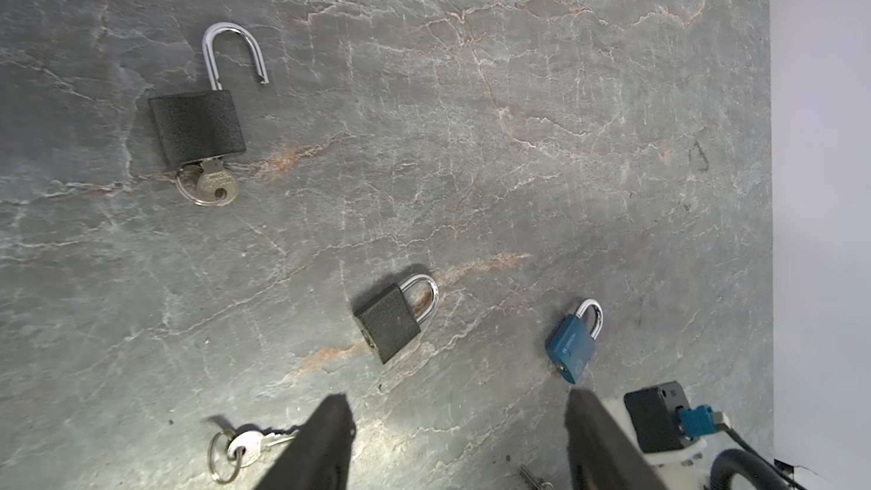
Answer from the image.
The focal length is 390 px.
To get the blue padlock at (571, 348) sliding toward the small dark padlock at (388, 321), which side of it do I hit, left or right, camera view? Right.
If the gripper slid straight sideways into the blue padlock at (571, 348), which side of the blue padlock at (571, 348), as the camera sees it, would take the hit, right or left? Left.
